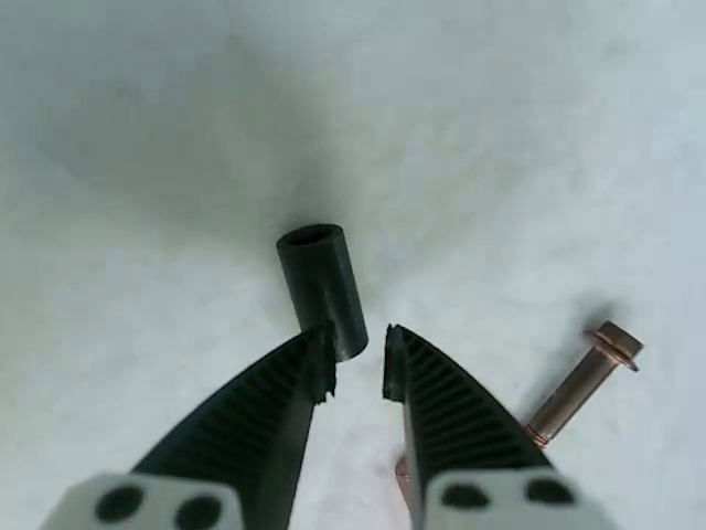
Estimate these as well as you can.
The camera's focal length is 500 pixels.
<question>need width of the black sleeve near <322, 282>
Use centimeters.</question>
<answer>I'd estimate 1.8 centimeters.</answer>
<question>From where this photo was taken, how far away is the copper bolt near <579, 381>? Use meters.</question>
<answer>About 0.183 meters from the camera.</answer>
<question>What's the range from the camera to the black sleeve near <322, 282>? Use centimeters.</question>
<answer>It's roughly 13.0 centimeters from the lens.</answer>
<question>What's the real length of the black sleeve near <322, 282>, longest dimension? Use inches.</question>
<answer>Estimated 1.5 inches.</answer>
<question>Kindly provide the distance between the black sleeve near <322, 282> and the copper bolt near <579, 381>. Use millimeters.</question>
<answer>That's roughly 111 millimeters.</answer>
